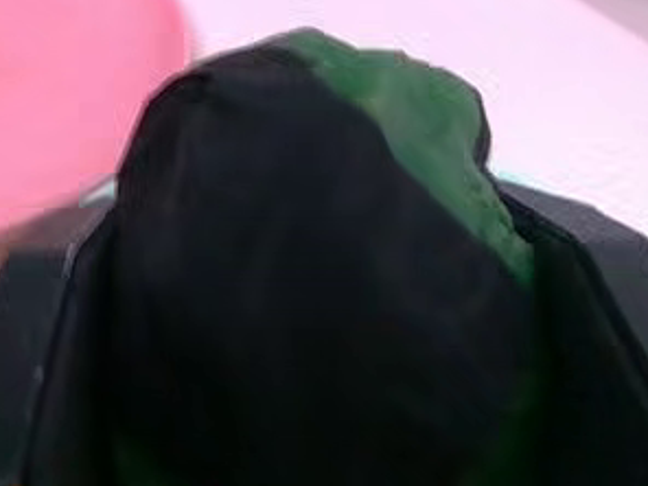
> distance from camera to the dark green-black ball at column 307, row 329?
Roughly 68 millimetres.
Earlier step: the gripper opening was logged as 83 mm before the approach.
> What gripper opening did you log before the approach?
83 mm
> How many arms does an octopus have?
Eight
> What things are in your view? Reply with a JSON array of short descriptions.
["large black and green rounded object", "bright pink area", "pale pinkish-white surface", "dark grey shapes at the sides"]
> Estimate how far from the lens point column 397, row 484 is.
Roughly 70 millimetres.
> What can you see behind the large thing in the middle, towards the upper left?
A smooth, bright pink area
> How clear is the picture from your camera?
It is blurry, with a very dark foreground and a bright background.
